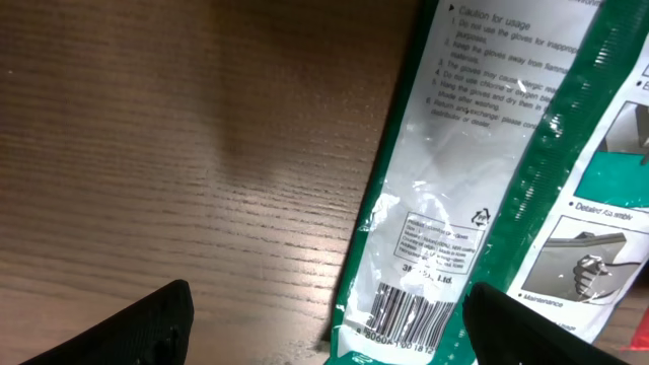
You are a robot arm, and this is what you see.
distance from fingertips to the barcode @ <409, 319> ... 7 cm.
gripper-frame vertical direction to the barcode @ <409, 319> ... Down.
